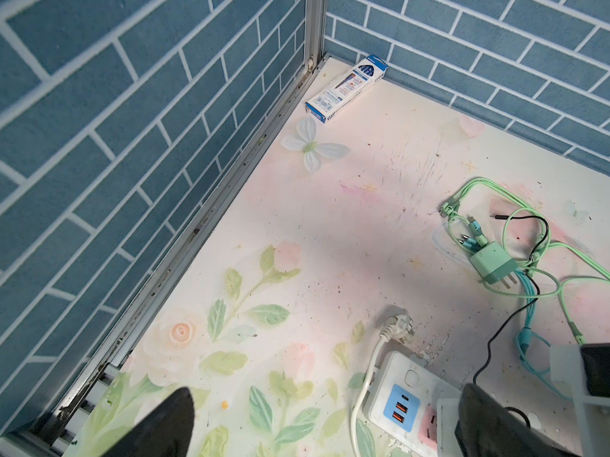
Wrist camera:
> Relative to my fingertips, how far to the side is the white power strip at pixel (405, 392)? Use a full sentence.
The side-to-side move that centers the gripper on the white power strip at pixel (405, 392) is 10 centimetres right.
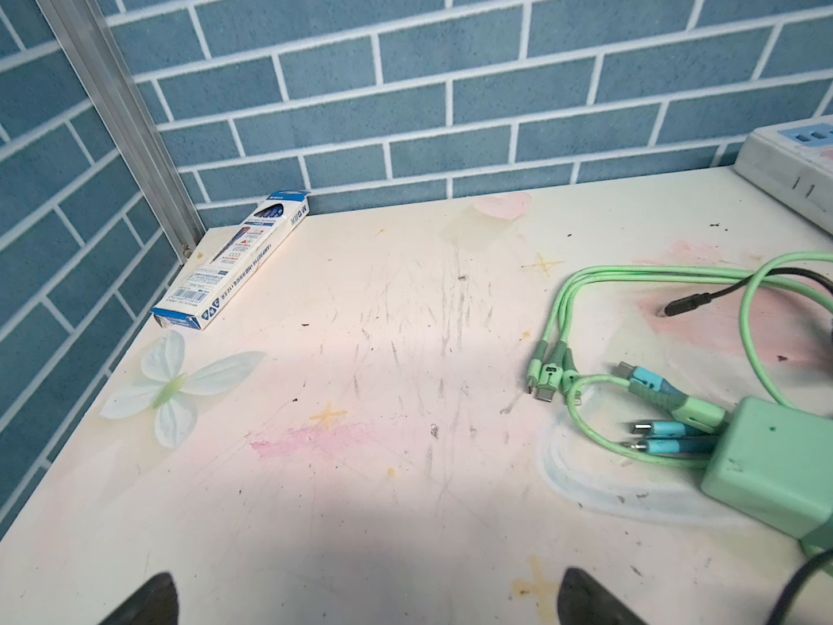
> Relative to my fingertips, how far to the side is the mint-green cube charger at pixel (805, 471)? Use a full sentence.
The side-to-side move that centers the gripper on the mint-green cube charger at pixel (805, 471) is 17 centimetres right.
